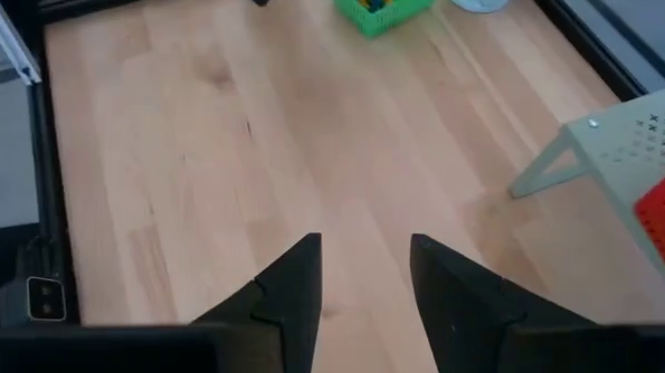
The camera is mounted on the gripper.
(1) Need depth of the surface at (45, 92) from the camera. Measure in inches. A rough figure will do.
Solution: Close to 19 inches.
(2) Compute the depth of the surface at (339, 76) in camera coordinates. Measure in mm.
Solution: The depth is 501 millimetres.
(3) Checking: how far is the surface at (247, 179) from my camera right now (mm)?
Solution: Somewhere near 440 millimetres.
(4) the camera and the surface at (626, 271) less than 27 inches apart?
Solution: yes
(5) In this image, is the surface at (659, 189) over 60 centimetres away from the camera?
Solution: no
